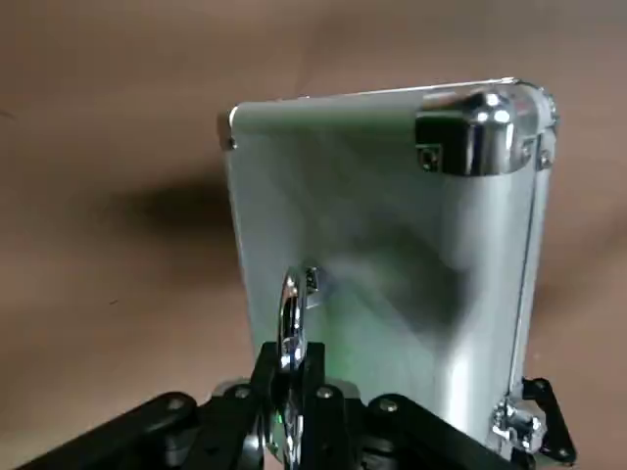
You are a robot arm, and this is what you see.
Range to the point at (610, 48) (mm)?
It's about 326 millimetres away.

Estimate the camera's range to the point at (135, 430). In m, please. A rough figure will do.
0.09 metres or so.

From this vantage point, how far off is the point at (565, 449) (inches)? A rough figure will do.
It's roughly 9 inches from the lens.

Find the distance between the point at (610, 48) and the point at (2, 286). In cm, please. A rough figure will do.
I'd say 63 centimetres.

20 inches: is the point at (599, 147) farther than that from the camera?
No

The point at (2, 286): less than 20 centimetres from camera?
No

